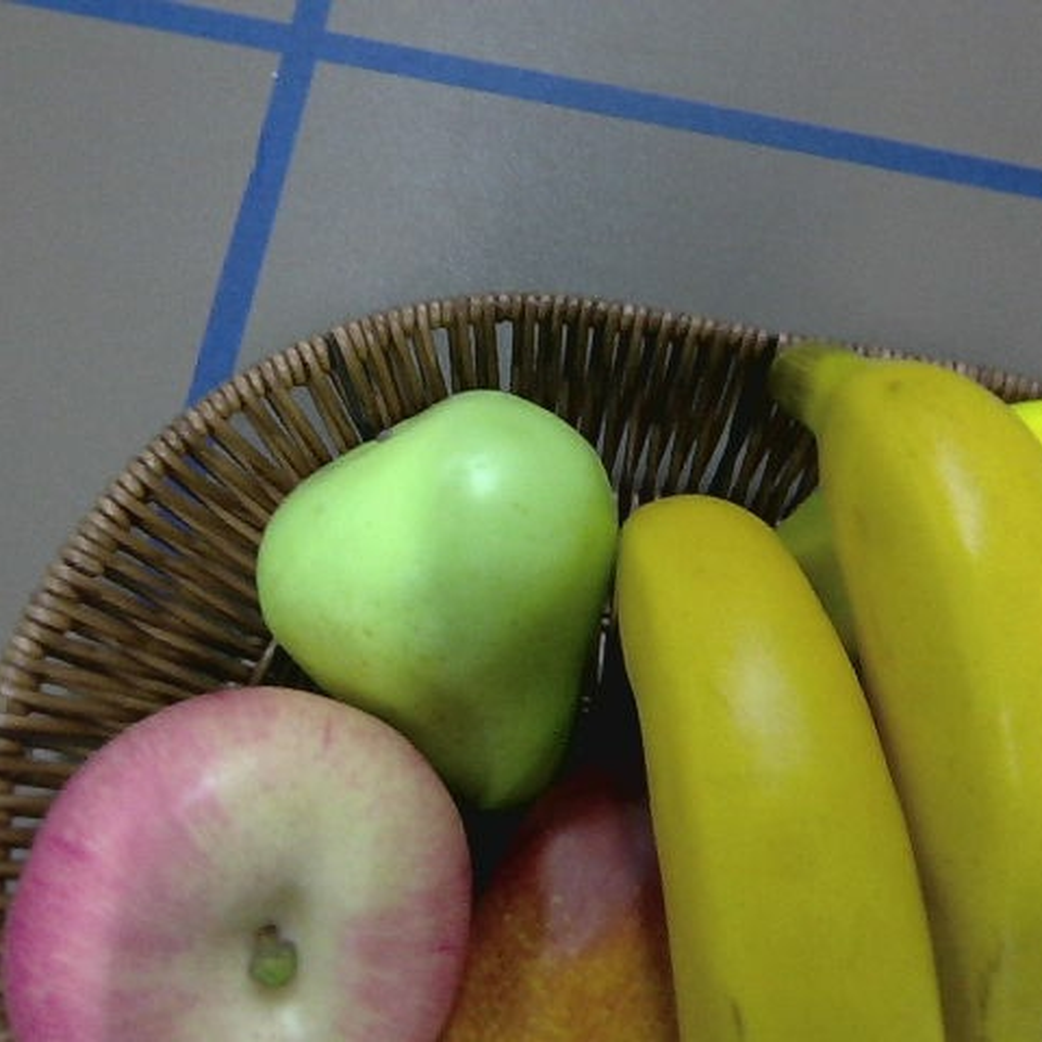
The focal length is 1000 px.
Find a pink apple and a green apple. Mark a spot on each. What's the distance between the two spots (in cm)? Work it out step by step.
Pink apple: at (250, 869), depth ~ 16.2 cm
Green apple: at (435, 569), depth ~ 18.3 cm
Offset across the image ~ 5.5 cm
Depth offset = 18.3 - 16.2 = 2.1 cm
Total distance = sqrt(offset across the image**2 + depth offset**2) = sqrt(5.5**2 + 2.1**2) = 5.9 cm
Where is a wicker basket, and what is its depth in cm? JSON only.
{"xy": [140, 619], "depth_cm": 22.3}
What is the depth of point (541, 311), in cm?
23.0
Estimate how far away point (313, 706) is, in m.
0.183
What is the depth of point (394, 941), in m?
0.166
